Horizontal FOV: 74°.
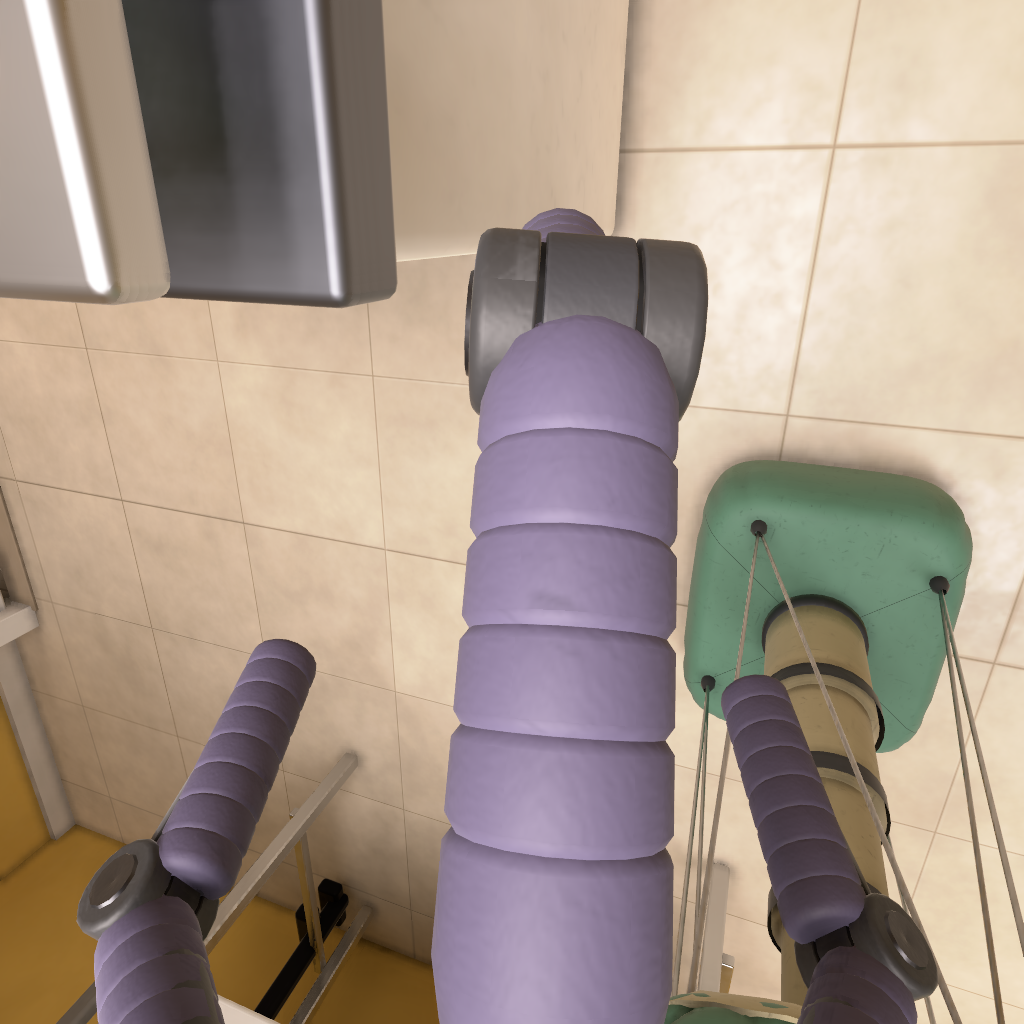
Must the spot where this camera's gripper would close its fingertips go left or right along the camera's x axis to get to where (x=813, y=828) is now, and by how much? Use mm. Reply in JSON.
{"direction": "right", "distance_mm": 47}

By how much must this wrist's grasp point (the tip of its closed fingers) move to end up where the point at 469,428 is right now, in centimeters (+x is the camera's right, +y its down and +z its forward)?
(-9.9, -20.0, 140.8)

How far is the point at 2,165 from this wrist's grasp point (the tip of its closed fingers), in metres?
0.202

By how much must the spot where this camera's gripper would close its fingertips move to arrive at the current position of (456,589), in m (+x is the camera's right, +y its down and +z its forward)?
(-0.144, 0.185, 1.590)

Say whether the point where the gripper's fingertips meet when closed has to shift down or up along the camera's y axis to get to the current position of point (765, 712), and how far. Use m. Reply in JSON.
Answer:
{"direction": "down", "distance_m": 0.029}

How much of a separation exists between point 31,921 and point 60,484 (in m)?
1.675

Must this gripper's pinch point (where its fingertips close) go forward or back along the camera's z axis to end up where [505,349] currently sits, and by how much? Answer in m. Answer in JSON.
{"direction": "back", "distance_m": 0.085}

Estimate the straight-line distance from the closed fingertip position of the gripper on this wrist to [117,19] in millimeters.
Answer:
201

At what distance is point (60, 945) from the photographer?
7.932 feet

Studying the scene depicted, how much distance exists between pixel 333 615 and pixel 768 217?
4.710 feet

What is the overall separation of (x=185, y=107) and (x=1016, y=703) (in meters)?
1.639

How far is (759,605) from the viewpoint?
124.0cm

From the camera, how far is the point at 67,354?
1.895 meters

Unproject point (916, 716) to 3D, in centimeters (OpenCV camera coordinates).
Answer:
(72.4, 36.6, 121.8)

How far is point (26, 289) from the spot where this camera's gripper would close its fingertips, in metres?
0.196

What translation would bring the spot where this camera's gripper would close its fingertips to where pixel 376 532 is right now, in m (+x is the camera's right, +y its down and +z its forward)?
(-0.350, 0.042, 1.613)

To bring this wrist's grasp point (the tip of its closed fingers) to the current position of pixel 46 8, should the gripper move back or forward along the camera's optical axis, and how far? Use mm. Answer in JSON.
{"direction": "forward", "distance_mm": 48}

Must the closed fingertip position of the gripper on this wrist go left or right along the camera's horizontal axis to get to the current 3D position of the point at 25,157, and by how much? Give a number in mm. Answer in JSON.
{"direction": "left", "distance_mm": 143}

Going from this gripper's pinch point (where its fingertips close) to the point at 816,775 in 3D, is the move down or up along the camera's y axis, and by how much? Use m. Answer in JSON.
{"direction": "down", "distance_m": 0.037}

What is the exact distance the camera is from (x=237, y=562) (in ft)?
6.441
